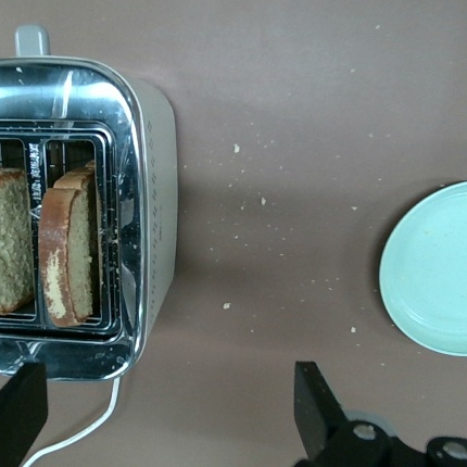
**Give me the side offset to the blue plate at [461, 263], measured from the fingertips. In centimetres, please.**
Right 29.7 centimetres.

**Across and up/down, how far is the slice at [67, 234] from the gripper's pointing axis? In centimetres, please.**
Left 7.1 centimetres, then up 3.9 centimetres.

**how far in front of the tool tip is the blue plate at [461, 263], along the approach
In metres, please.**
Roughly 0.292 metres.

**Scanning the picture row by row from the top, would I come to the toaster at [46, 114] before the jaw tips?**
Yes.

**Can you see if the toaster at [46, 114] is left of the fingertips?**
Yes.

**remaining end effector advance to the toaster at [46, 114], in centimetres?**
Roughly 13.2 centimetres.

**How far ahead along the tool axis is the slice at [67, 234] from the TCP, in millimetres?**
Roughly 102 millimetres.

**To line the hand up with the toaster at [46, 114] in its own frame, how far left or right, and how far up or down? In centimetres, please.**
Left 9.3 centimetres, then up 11.7 centimetres.

